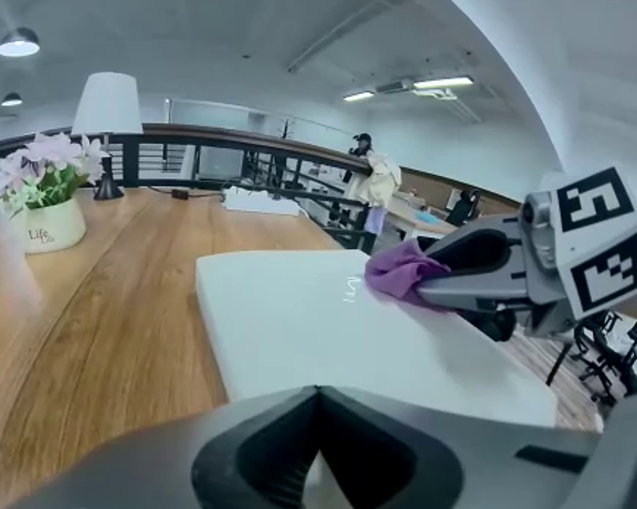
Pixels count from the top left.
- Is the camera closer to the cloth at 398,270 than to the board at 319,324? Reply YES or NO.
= NO
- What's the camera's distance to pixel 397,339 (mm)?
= 162
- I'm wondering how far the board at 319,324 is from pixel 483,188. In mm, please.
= 4712
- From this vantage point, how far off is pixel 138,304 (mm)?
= 211
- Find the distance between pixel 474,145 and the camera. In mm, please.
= 3577
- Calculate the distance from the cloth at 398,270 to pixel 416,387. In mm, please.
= 111
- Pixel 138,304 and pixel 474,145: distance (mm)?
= 5120
